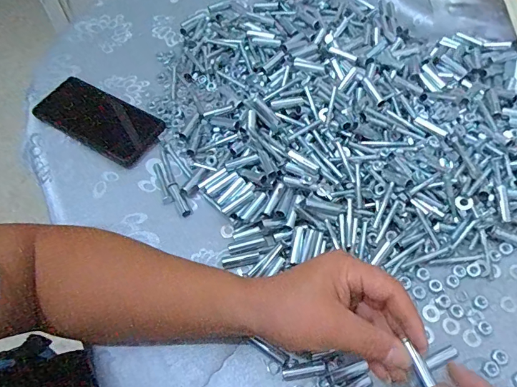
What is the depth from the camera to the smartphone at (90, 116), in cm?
50.2
